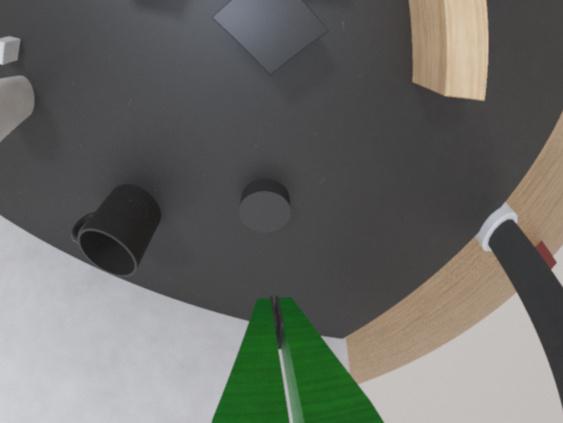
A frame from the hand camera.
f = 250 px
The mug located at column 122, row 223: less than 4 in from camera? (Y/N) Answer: N
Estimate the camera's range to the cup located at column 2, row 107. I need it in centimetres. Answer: 11.8 cm
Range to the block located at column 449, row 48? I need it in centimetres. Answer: 13.0 cm
